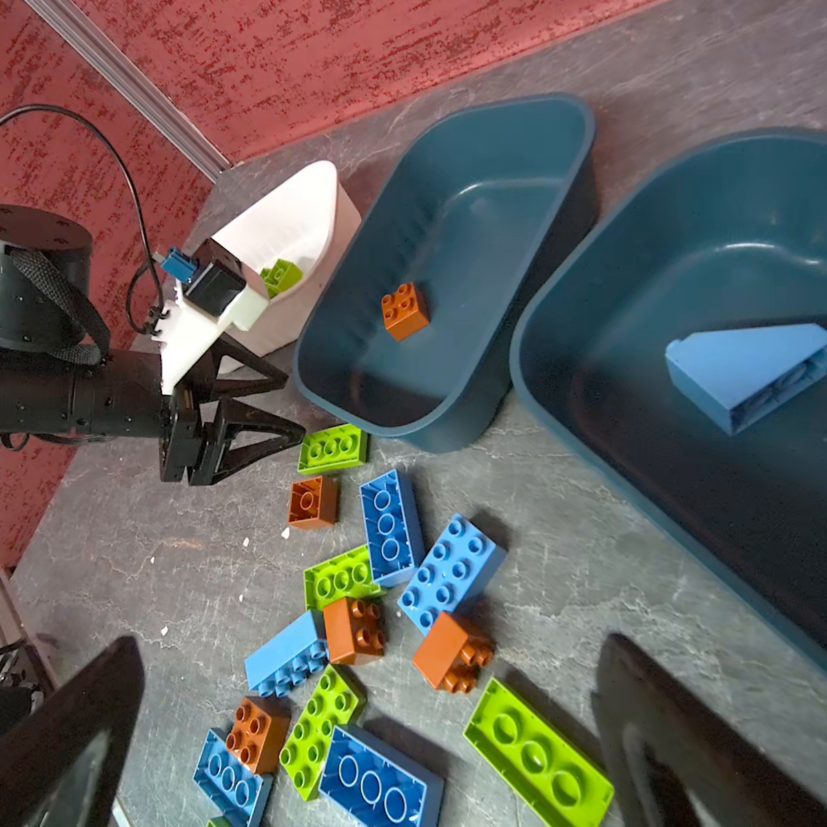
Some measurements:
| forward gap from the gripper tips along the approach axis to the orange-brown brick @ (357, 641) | 13 cm |
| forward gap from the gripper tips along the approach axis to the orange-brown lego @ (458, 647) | 10 cm |
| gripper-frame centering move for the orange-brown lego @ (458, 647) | 5 cm to the right, 12 cm down |
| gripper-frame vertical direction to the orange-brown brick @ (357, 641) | down |
